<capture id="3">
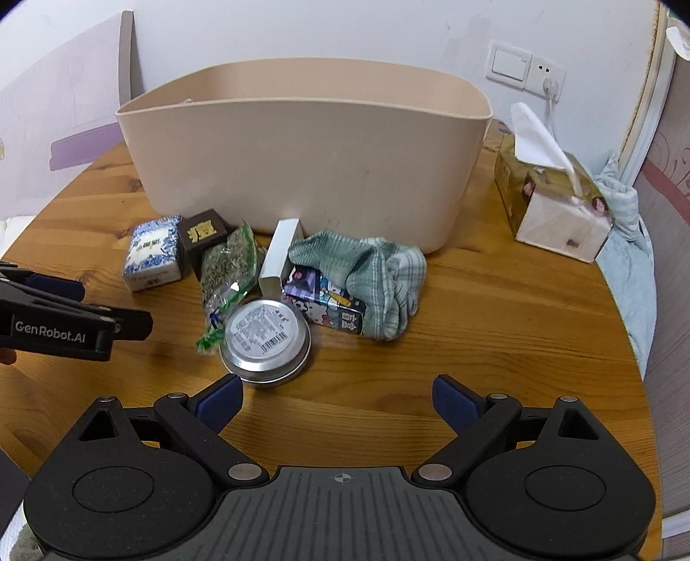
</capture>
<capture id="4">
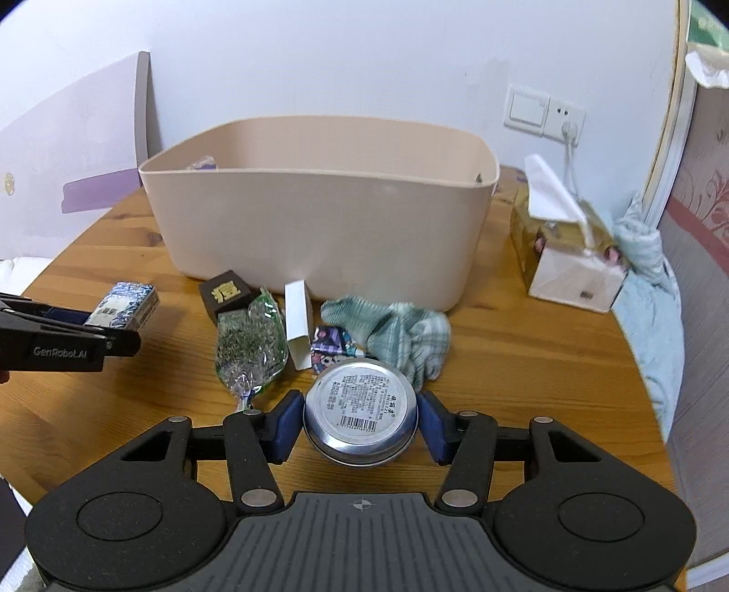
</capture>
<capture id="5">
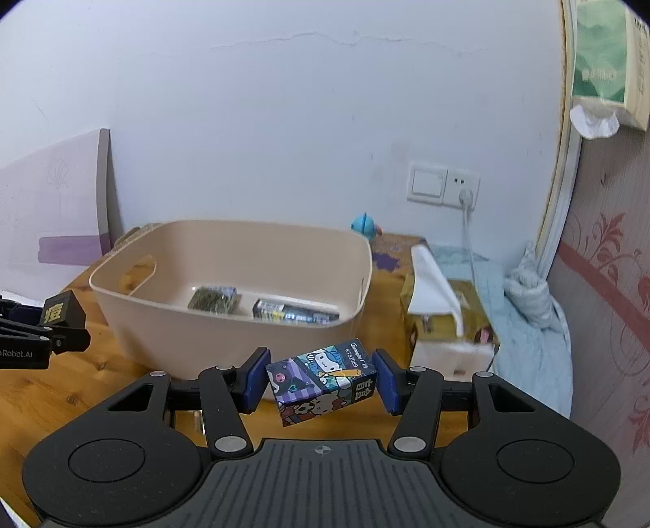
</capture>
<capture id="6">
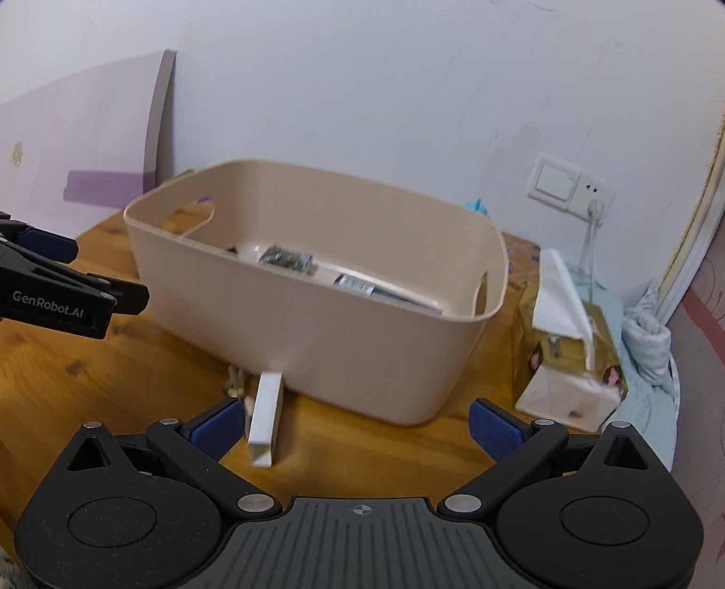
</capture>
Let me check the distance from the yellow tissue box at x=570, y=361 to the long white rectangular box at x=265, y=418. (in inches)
~9.4 inches
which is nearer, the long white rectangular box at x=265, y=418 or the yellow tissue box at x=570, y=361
the long white rectangular box
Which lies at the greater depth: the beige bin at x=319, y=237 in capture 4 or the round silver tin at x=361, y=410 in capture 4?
the beige bin
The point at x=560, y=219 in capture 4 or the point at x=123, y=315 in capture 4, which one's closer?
the point at x=123, y=315 in capture 4
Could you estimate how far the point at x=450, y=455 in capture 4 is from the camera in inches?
~3.7 inches
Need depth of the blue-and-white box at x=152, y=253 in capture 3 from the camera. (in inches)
~8.2 inches
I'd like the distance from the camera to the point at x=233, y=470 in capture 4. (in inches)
~2.6 inches
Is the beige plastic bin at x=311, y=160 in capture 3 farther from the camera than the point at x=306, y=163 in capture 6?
no
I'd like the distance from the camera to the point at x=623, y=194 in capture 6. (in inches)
~20.8 inches
